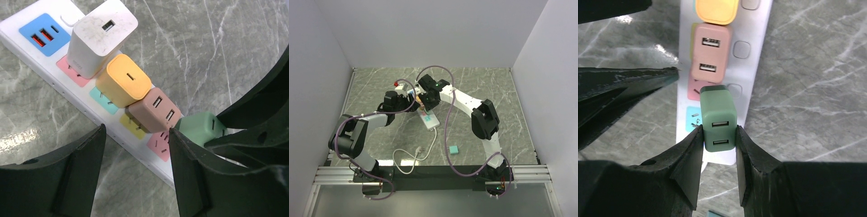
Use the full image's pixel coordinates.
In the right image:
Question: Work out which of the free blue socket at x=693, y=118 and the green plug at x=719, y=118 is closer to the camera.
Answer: green plug

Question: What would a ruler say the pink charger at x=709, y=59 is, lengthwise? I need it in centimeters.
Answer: 3.9

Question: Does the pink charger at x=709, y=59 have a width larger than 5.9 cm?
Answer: no

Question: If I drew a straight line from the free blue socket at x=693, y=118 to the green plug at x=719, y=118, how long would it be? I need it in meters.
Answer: 0.080

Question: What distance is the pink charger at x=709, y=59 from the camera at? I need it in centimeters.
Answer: 12.7

